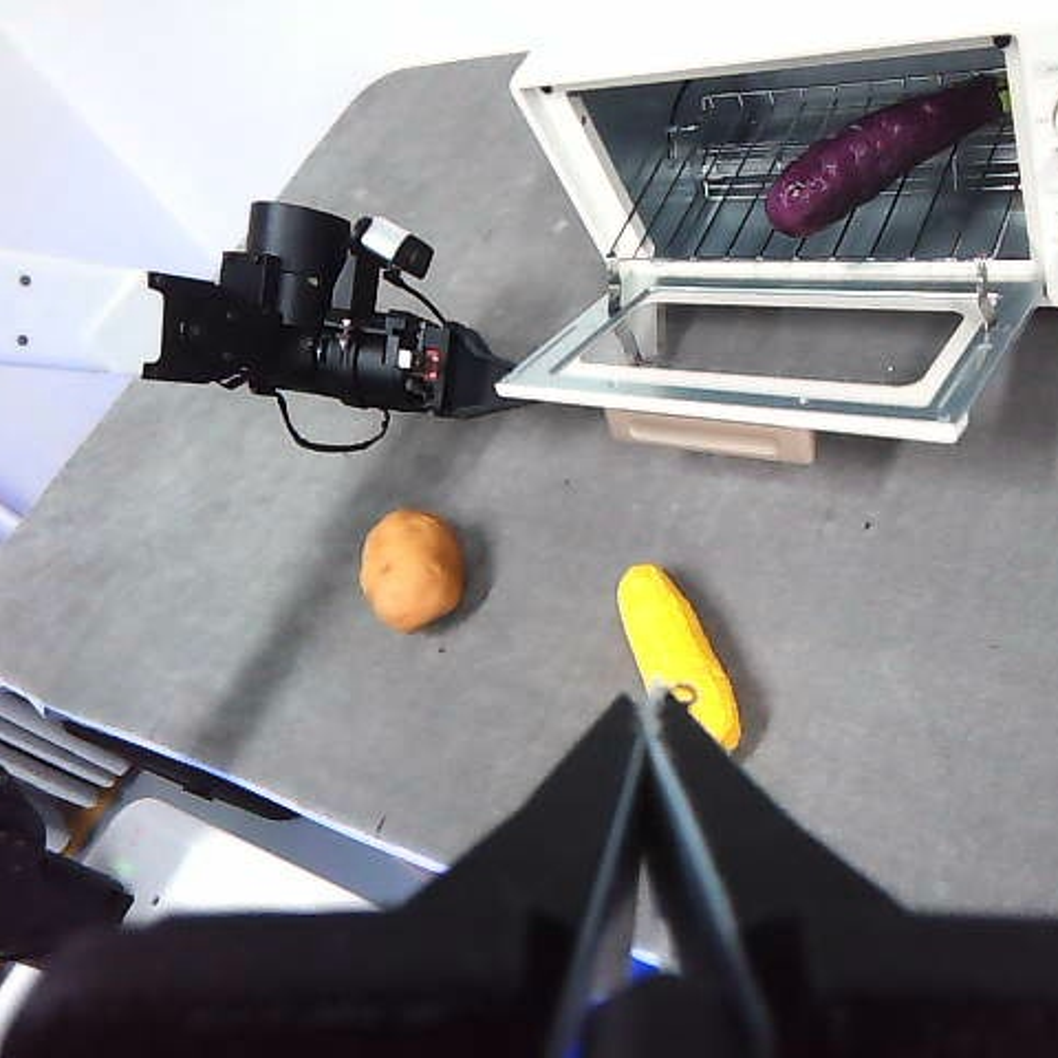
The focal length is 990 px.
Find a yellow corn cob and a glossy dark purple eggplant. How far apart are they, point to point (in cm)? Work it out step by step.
Yellow corn cob: pixel (677, 649), depth ≈ 52.7 cm
Glossy dark purple eggplant: pixel (880, 150), depth ≈ 57.0 cm
Gap in the image plane ≈ 30.3 cm
Depth gap = 57.0 − 52.7 = 4.3 cm
Straight-line distance = √(gap in the image plane² + depth gap²) = √(30.3² + 4.3²) = 30.6 cm
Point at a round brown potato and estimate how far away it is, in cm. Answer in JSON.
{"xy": [408, 569], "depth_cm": 61.6}
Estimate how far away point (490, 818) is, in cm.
55.6
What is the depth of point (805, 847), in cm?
9.0
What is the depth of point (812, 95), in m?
0.714
